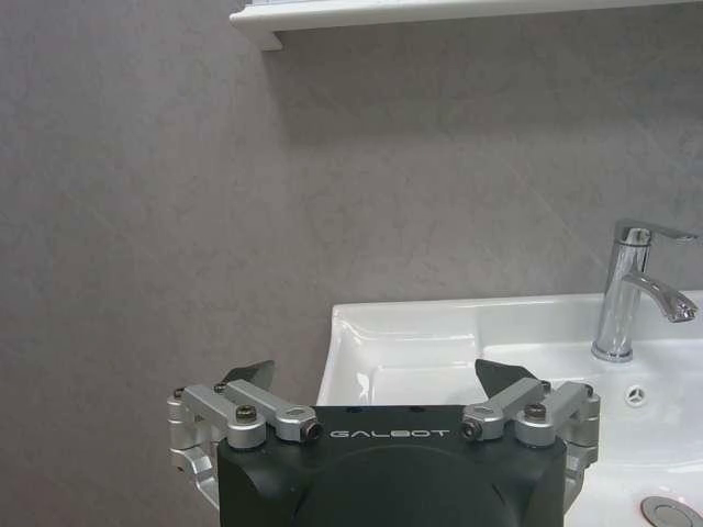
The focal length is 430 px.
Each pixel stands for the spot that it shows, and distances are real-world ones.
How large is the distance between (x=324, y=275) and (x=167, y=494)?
1.709 feet

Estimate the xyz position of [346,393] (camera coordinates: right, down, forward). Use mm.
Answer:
(-8, 153, 533)

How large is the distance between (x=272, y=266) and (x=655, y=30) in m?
0.598

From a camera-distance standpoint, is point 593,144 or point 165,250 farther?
point 165,250

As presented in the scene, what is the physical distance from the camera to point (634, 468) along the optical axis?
0.547 meters

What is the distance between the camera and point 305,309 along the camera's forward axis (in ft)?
2.207

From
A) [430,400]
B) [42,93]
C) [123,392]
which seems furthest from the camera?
[123,392]

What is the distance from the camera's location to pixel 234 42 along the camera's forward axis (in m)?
0.574

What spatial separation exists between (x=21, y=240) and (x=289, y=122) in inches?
18.07

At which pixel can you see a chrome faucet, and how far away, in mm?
[632,290], 553 mm

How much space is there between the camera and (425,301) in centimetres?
65.6

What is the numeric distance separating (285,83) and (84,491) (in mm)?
806

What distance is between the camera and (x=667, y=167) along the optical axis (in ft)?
1.949

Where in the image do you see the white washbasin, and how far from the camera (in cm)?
(438, 342), 62.4 cm

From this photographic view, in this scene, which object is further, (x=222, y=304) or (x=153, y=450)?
(x=153, y=450)

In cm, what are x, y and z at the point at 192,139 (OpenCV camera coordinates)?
(-22.6, -18.3, 60.9)

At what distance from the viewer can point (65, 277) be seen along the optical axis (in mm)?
678

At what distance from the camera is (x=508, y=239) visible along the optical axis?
630 mm

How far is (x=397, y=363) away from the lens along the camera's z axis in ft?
1.994
